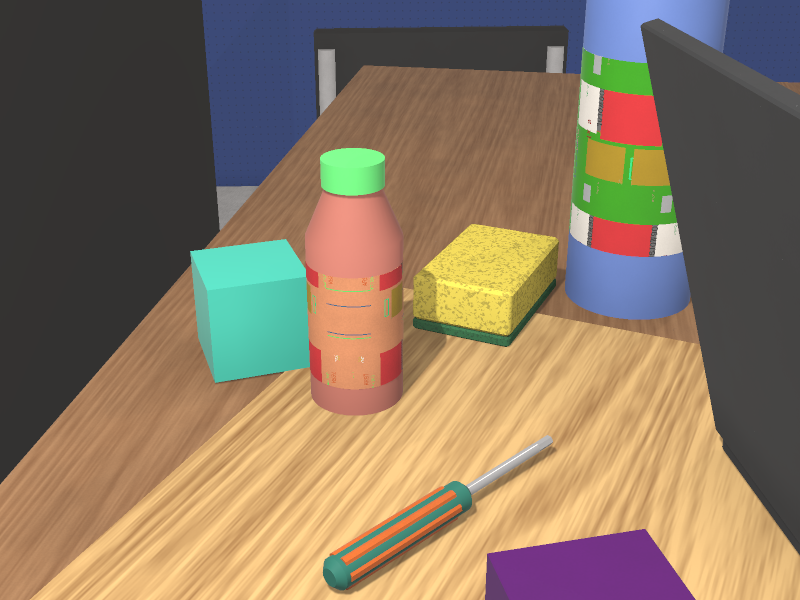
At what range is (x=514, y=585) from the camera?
327 millimetres

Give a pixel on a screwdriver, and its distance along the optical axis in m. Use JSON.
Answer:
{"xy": [412, 525], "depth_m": 0.419}

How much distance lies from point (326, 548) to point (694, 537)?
151mm

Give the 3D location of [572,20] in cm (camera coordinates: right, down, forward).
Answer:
(55.8, -90.4, 339.3)

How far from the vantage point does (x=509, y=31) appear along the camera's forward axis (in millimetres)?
1726

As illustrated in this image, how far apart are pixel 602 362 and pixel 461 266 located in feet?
0.318

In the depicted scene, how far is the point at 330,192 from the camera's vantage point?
1.574 ft

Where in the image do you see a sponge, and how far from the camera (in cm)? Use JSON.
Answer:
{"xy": [485, 284], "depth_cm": 57.7}

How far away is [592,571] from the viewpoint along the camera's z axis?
0.332 m

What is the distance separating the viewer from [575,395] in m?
0.535

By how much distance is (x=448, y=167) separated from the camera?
0.868 metres

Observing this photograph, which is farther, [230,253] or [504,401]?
[230,253]

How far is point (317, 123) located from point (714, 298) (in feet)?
2.030

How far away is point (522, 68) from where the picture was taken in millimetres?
1754

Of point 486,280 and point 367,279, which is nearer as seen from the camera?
point 367,279

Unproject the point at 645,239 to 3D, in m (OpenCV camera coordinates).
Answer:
(0.139, -0.034, 0.593)

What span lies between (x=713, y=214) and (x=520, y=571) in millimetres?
153

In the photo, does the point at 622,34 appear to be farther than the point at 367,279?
Yes

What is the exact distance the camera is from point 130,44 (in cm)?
102.6
